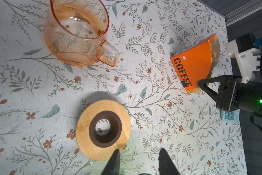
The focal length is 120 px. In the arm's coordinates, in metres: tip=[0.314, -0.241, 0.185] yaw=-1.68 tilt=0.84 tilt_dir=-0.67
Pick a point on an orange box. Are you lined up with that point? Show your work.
Orange box: at (193, 64)
Where the gripper would land if it went straight down: (95, 133)
Offset right in the image ≈ 0.234 m
Offset up in the image ≈ 0.150 m
Image right, in the arm's axes = (cos(yaw), sin(yaw)) = (cos(-1.68), sin(-1.68)) = (-0.109, -0.994)
Image up, in the arm's axes = (-sin(yaw), cos(yaw)) = (0.994, -0.109)
Move = offset right · image right + offset up · image up = 0.234 · (-0.109, -0.994) + 0.150 · (0.994, -0.109) = (0.124, -0.249) m
Goal = tip + move = (0.314, -0.241) + (0.124, -0.249) = (0.438, -0.490) m
Distance to move = √(0.124² + (-0.249)²) = 0.278 m
Lined up (within 0.02 m)? 0.278 ≥ 0.02, so no
